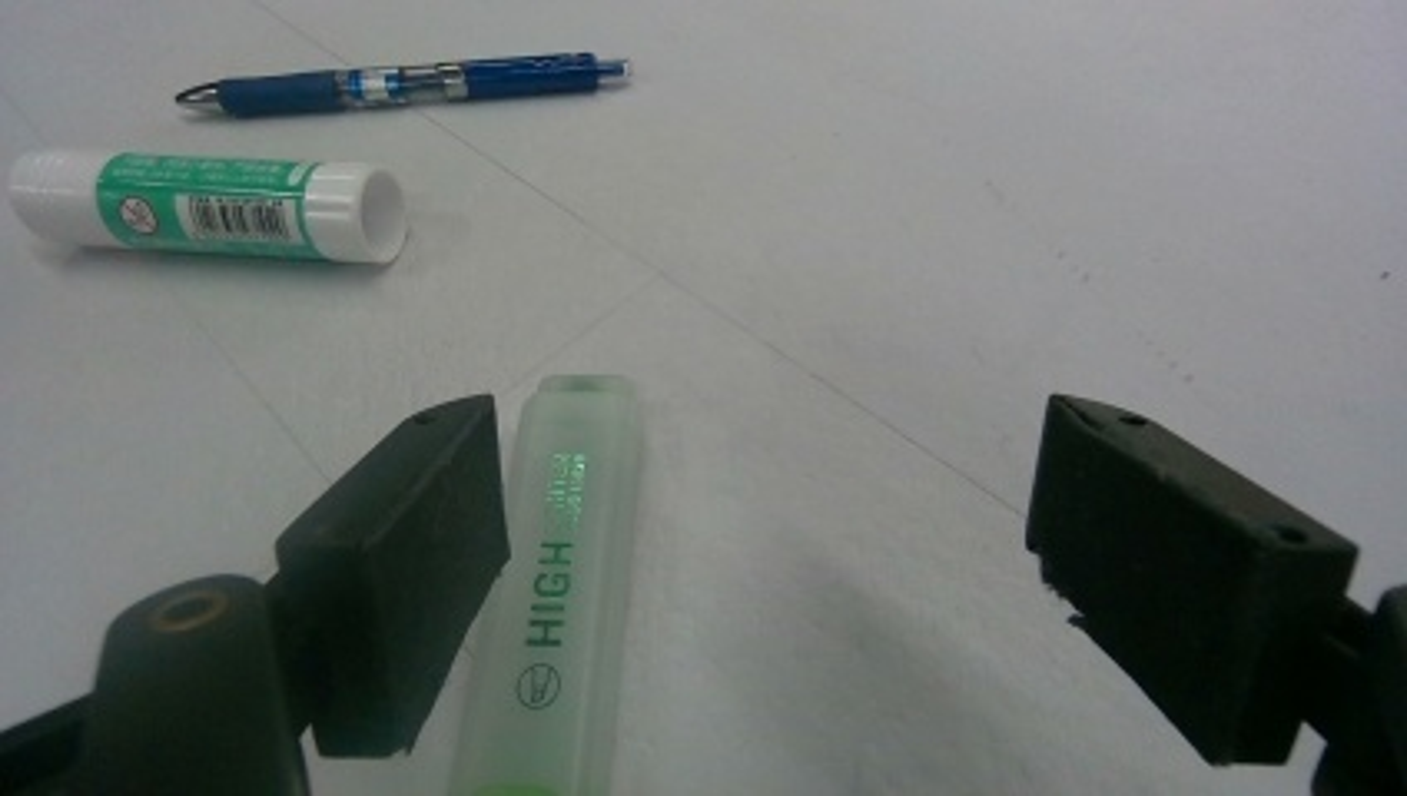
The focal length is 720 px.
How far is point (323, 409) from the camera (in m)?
0.165
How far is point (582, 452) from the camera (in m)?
0.138
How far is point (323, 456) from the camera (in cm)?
15.7
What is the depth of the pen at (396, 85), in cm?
24.1
